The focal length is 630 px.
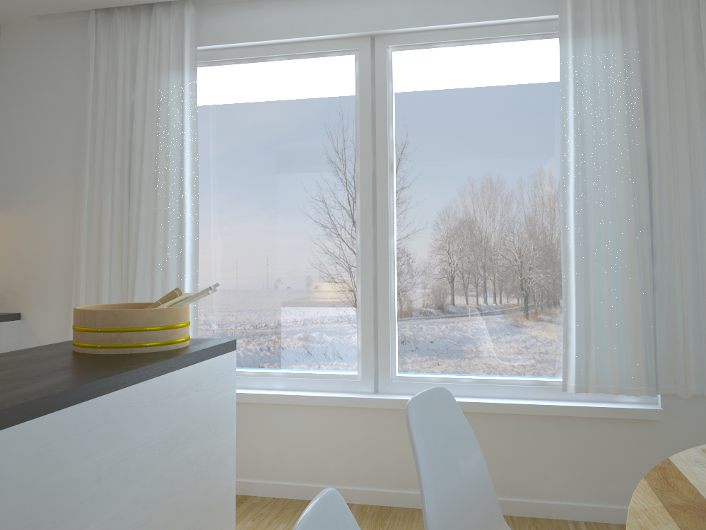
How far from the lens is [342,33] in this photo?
10.8 ft

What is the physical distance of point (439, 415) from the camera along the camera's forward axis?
5.45ft

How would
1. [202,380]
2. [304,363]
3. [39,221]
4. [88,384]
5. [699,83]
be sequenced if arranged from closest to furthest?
1. [88,384]
2. [202,380]
3. [699,83]
4. [304,363]
5. [39,221]

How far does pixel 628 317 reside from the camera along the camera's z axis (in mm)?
2894

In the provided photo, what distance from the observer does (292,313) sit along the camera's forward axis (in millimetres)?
3464

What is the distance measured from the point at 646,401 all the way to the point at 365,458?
140 cm

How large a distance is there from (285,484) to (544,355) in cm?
150

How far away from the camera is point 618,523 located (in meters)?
3.01

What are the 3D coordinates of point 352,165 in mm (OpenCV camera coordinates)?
(-4, -546, 3388)

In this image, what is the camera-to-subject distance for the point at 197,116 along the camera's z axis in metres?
3.46

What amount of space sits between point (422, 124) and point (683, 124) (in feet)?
4.08

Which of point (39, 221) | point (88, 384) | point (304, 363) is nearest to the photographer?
point (88, 384)

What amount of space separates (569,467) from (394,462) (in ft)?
2.77

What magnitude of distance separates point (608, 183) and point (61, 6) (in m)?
3.12

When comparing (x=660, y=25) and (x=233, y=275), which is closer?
(x=660, y=25)

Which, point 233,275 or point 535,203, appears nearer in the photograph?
point 535,203

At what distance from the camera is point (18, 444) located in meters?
1.27

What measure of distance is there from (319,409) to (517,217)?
144cm

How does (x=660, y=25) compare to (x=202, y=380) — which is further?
(x=660, y=25)

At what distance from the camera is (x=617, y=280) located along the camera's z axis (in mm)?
2919

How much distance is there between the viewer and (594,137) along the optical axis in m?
2.94

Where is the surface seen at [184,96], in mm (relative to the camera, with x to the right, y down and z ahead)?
(-940, -937, 3426)

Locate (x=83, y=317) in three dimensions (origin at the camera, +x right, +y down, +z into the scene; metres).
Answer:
(-0.86, 0.17, 2.00)
